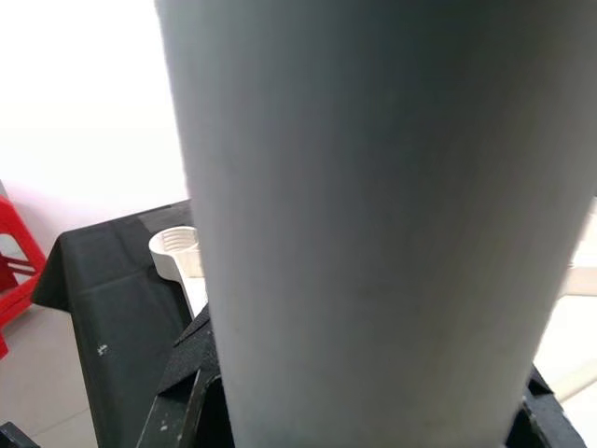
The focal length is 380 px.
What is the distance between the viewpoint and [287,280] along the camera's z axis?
0.048 metres

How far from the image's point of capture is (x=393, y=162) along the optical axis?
0.039 metres

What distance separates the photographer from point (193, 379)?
6.6cm

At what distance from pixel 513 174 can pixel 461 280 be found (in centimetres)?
1.3

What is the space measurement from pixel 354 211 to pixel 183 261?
392 mm

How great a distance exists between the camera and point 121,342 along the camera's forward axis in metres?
0.344

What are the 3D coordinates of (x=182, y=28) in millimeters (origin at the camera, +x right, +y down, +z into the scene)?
(-13, -21, 41)

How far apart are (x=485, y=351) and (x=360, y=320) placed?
1.9 cm

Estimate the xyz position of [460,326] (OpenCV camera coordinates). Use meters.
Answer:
(0.021, 0.013, 0.048)

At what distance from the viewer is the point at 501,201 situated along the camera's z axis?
0.041 m

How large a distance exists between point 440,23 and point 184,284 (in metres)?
0.395

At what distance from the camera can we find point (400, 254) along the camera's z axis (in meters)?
0.043

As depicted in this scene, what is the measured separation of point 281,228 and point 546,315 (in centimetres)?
3.9

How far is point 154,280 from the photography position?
1.410 ft

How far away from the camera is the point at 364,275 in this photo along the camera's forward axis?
45 millimetres

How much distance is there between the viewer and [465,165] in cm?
3.9

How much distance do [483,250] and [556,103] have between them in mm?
17

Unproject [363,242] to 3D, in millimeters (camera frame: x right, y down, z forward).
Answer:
(7, 2, 43)
